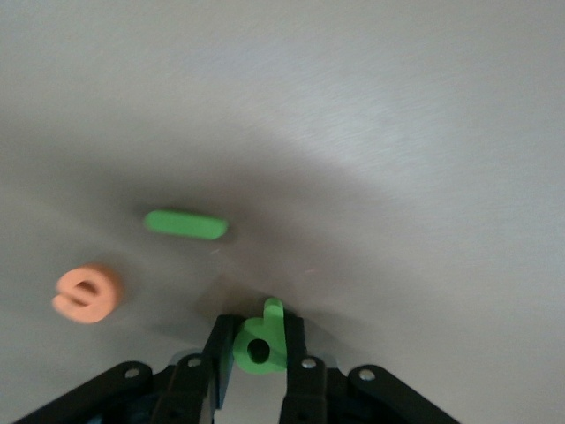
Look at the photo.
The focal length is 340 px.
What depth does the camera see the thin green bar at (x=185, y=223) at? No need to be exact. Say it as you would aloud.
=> fifteen centimetres
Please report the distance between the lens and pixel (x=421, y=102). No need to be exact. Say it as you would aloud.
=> fourteen centimetres
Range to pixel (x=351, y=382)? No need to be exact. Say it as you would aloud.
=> eleven centimetres
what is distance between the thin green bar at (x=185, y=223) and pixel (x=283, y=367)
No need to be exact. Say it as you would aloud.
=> seven centimetres
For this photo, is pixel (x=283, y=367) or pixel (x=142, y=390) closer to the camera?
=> pixel (x=142, y=390)
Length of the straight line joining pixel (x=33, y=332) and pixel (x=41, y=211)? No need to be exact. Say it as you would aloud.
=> six centimetres
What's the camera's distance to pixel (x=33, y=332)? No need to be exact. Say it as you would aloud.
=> sixteen centimetres
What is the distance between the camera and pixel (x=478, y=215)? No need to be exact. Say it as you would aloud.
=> fifteen centimetres
